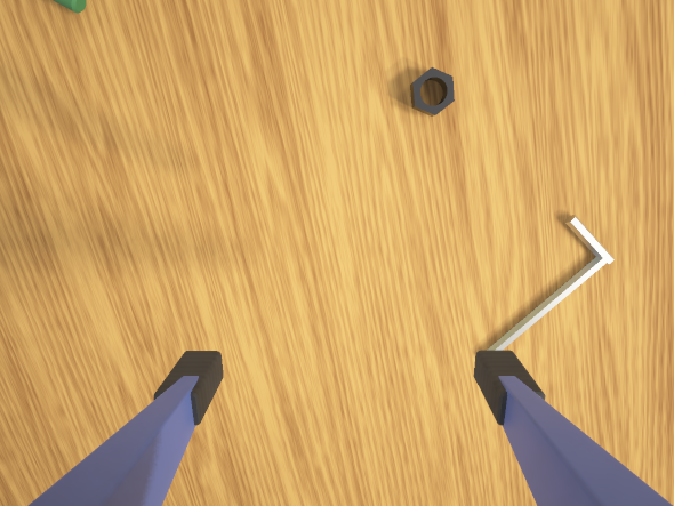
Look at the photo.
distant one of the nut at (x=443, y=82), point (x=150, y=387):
point (x=150, y=387)
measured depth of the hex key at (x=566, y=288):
0.19 m
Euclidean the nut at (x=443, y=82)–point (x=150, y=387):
0.20 m
